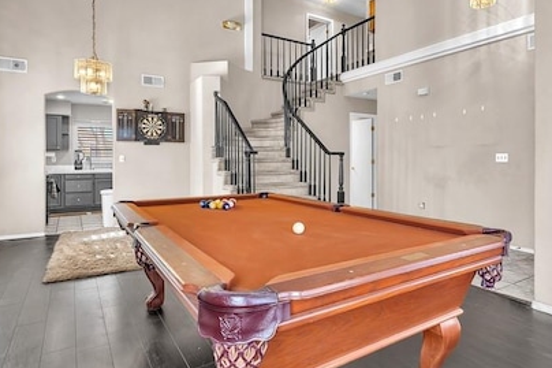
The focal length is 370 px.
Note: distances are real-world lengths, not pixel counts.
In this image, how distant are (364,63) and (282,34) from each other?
2.33 m

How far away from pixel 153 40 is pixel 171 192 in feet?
8.90

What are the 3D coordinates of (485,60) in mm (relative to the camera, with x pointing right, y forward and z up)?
(2881, 4657, 1688)

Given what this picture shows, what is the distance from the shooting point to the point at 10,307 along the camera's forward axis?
3.38 m

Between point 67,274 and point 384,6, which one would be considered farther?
point 384,6

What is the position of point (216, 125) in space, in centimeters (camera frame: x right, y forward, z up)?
(-93, 626, 99)

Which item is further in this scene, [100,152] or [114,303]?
[100,152]

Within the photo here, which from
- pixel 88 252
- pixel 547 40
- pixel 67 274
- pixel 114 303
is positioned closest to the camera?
pixel 547 40

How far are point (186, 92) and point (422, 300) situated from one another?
6381mm

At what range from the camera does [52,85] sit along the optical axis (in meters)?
6.29

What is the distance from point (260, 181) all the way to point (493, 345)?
154 inches

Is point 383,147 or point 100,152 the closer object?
point 383,147

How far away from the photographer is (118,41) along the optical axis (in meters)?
6.60

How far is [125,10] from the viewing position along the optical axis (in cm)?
661

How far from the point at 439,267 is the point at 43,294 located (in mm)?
3590

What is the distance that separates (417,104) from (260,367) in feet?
17.9

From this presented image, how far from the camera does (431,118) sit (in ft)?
17.9

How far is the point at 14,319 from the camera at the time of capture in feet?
10.2

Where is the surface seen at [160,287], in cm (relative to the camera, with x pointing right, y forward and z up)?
(-88, 310, -81)

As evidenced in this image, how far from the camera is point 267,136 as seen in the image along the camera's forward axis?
7.03 meters

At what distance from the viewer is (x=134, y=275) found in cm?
411

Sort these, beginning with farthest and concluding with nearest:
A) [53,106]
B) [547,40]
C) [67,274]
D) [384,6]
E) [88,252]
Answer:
[53,106] > [384,6] > [88,252] > [67,274] > [547,40]

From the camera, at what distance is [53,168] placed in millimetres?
9269
